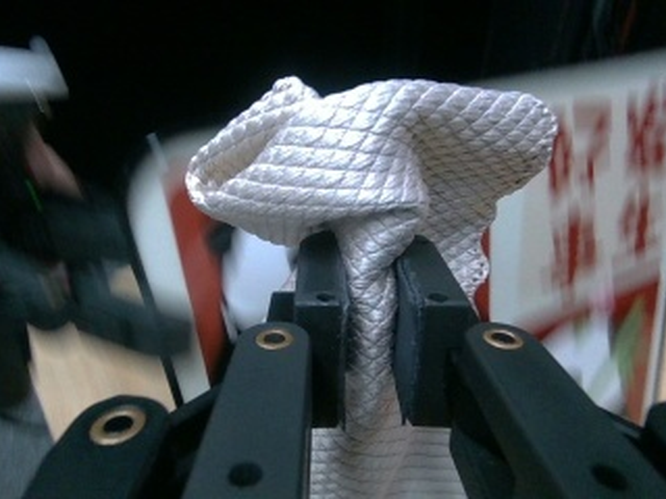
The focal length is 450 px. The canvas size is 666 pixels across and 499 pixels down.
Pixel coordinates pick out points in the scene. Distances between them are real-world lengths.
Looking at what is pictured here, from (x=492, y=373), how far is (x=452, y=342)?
14 mm

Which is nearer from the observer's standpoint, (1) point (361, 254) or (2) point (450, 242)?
(1) point (361, 254)

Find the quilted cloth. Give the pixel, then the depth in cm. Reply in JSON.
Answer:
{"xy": [377, 146], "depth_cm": 8.5}

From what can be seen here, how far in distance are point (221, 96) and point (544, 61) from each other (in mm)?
972

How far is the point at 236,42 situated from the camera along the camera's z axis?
1.345m

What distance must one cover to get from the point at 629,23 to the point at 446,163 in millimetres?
2160

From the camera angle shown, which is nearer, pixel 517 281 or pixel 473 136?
pixel 473 136

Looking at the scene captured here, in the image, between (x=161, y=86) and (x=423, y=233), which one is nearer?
(x=423, y=233)

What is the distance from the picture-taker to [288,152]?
3.45 inches

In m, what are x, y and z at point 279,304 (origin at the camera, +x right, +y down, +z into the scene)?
(-0.010, 0.010, 0.086)

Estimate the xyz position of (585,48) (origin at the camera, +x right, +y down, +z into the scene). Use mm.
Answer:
(1025, -816, 1858)

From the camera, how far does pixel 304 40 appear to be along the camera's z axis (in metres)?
1.450

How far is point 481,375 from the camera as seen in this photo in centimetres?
6.5

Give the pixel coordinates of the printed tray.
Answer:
(606, 208)

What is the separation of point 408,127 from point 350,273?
0.100 feet

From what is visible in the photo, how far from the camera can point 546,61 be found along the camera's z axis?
1338 mm

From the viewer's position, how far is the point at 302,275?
3.33 inches

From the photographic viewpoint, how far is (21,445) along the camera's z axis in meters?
1.029

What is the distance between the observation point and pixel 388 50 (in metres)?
1.534
